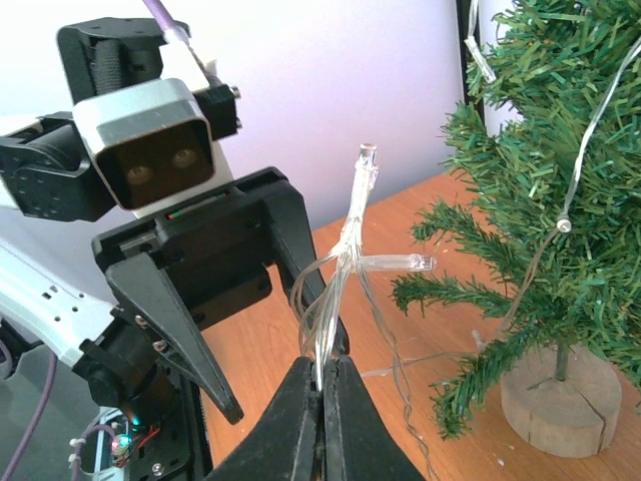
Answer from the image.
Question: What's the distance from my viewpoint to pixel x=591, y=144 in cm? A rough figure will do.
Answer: 19 cm

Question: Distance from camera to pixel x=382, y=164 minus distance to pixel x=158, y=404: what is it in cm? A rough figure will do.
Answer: 39 cm

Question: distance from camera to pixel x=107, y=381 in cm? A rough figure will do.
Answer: 41 cm

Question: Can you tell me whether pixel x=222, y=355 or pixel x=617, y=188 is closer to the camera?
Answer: pixel x=617, y=188

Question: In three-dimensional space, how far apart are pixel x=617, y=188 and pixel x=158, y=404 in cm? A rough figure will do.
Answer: 49 cm

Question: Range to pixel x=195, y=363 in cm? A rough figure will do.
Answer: 15 cm

